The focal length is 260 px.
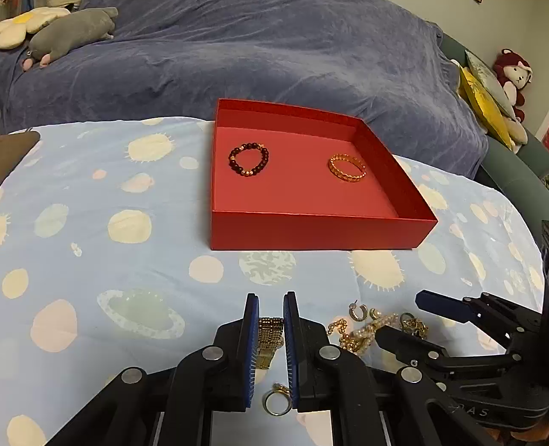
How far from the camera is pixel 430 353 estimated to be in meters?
0.122

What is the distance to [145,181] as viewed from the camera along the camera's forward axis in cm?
27.1

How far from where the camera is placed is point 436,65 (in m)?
1.105

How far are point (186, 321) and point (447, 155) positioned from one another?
1.158m

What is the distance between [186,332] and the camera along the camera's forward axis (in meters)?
0.175

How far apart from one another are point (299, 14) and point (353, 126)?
36.13 inches

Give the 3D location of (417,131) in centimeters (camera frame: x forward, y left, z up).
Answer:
(86.8, -54.6, 35.9)

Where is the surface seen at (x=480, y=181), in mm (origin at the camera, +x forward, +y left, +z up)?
(966, -976, 212)

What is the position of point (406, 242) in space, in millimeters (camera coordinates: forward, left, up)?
(274, -150, -20)

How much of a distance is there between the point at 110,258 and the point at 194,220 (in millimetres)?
90

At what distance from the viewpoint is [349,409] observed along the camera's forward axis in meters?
0.052

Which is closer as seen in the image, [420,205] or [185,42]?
[420,205]

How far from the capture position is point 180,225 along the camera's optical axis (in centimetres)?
24.3

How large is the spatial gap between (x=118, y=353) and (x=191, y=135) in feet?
0.977

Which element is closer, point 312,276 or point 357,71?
point 312,276

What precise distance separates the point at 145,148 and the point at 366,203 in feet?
0.984

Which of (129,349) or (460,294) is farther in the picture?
(460,294)

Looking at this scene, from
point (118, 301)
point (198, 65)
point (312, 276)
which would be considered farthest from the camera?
point (198, 65)

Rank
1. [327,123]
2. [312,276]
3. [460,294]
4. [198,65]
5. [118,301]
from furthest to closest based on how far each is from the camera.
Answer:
[198,65], [327,123], [460,294], [312,276], [118,301]

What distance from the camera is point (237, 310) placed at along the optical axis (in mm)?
198

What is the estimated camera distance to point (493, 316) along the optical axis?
14.4 cm

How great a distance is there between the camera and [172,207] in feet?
0.836

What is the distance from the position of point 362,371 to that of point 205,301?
0.505ft
